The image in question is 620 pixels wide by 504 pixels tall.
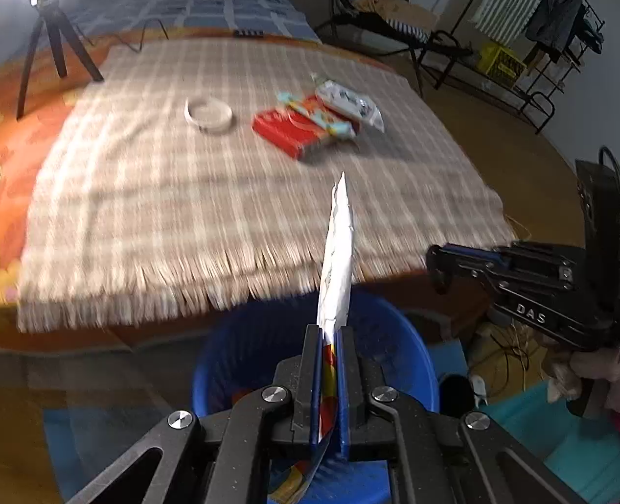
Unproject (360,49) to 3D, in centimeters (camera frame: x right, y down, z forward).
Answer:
(31.0, -133.0, 163.9)

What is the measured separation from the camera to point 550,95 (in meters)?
1.912

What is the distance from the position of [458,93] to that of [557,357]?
218.9 centimetres

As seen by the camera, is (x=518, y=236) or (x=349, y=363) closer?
(x=349, y=363)

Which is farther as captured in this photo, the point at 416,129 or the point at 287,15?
the point at 287,15

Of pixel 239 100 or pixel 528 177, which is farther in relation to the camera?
pixel 528 177

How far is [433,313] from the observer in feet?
1.698

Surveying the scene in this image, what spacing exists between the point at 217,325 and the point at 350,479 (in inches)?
9.23

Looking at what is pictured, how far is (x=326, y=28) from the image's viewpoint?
4.845 feet

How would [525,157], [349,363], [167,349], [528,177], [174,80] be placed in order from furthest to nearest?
[525,157], [528,177], [167,349], [174,80], [349,363]

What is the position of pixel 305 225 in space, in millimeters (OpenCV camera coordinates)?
(-4, -26, 293)

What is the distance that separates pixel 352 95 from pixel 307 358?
13.65 inches

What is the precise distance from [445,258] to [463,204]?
239 millimetres

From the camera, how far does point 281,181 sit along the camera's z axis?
31.2 centimetres

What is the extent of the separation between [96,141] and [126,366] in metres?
0.365

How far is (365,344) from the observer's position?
0.386m

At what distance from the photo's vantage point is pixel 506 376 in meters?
0.618

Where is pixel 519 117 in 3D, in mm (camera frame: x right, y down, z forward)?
(2001, -1321, 2181)

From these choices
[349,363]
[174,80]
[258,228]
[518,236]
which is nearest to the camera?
[349,363]

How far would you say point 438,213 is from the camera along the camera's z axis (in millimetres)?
376

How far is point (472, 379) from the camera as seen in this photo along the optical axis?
57.5cm

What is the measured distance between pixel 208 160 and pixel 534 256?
0.321 m

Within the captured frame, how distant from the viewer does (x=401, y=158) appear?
413 mm
